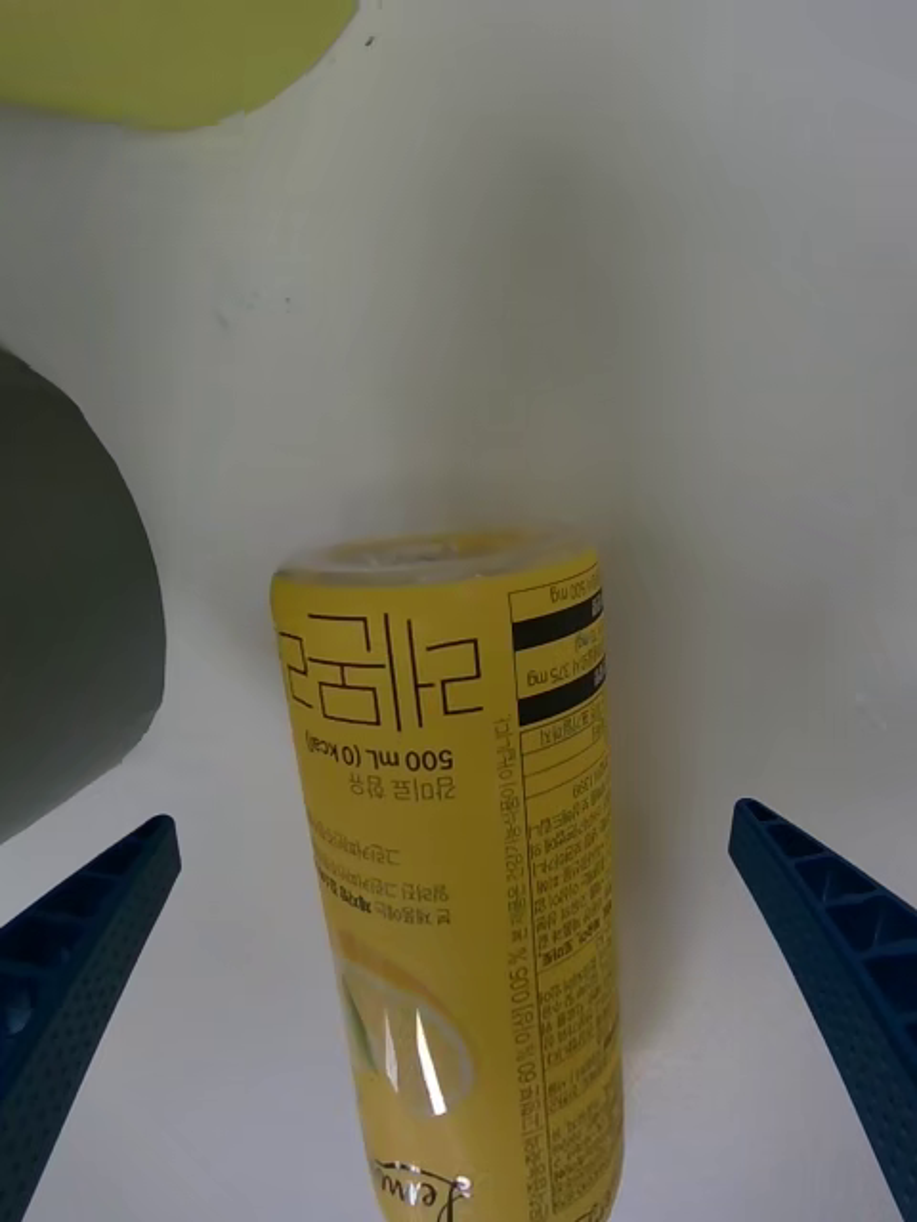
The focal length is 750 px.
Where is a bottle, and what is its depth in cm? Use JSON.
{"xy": [459, 879], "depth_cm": 12.8}
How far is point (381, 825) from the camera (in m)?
0.128
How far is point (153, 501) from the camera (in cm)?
22.5
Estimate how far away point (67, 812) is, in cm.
29.5
